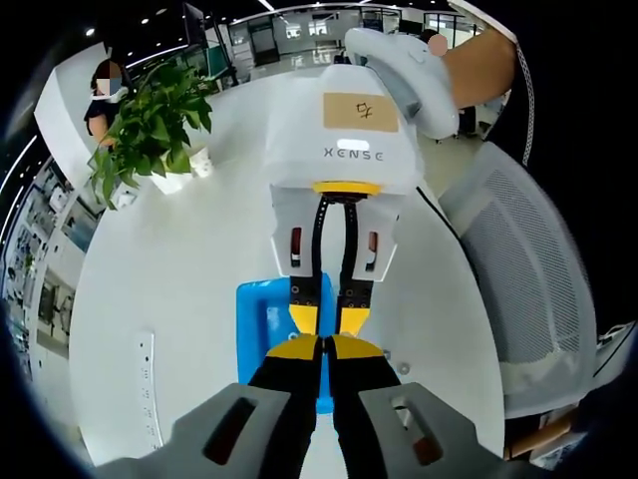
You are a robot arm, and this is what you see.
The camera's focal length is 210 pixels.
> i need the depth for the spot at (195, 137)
0.673 metres.
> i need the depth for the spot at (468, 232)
0.330 metres.
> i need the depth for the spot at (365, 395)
0.052 metres.
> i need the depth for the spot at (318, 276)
0.145 metres.
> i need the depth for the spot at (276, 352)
0.084 metres.
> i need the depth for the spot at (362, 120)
0.061 metres.
